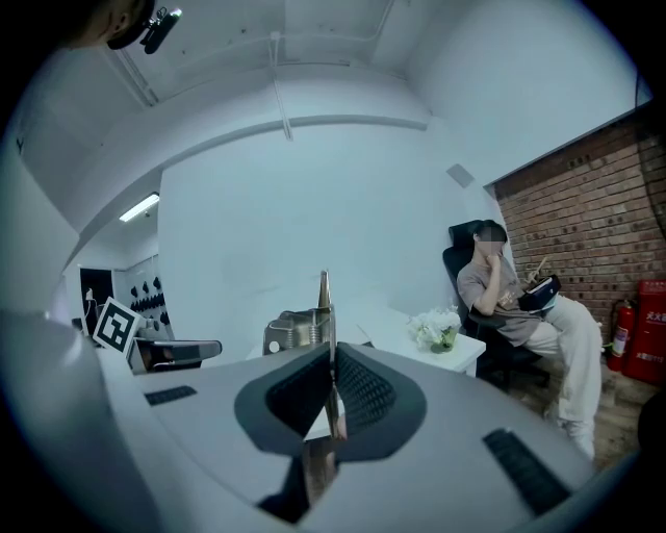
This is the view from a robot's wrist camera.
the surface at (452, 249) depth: 999 mm
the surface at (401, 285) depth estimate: 945 mm
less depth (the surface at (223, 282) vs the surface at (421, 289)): the surface at (223, 282)
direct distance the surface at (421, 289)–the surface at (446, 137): 1393 mm
